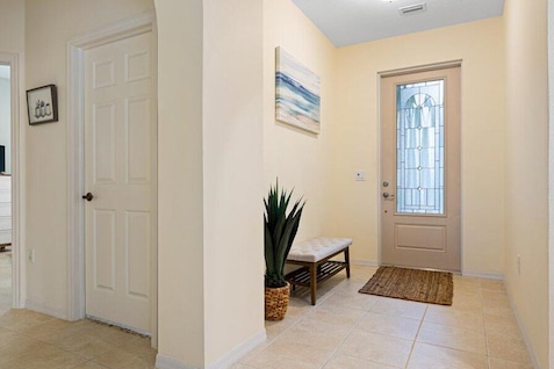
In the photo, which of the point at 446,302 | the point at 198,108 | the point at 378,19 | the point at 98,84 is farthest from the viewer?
the point at 378,19

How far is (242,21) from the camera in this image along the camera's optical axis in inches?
79.1

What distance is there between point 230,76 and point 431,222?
3.10 metres

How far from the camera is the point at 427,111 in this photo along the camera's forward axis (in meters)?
4.10

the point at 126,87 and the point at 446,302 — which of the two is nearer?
the point at 126,87

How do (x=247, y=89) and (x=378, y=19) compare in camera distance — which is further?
(x=378, y=19)

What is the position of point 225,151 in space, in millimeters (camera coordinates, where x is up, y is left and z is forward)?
(177, 275, 1879)

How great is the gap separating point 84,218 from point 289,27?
2.48 meters

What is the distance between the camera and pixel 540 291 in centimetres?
172

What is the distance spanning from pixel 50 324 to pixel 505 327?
3094mm

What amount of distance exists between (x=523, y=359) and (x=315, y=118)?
2655 millimetres

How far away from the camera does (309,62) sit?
3.77m

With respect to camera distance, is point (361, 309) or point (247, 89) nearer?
point (247, 89)

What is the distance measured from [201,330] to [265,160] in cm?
160

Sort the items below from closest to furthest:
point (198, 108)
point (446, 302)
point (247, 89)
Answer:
point (198, 108) < point (247, 89) < point (446, 302)

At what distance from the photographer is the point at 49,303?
2.58 metres

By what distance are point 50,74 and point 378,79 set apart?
339cm

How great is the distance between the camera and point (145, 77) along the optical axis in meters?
2.23

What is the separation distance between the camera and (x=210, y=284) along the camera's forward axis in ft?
5.75

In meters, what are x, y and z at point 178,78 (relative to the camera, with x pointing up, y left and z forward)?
(0.54, 0.51, 1.79)

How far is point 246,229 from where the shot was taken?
2049mm

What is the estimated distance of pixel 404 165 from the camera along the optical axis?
4195 mm

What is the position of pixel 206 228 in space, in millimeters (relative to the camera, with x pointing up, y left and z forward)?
(-213, 349, 1721)
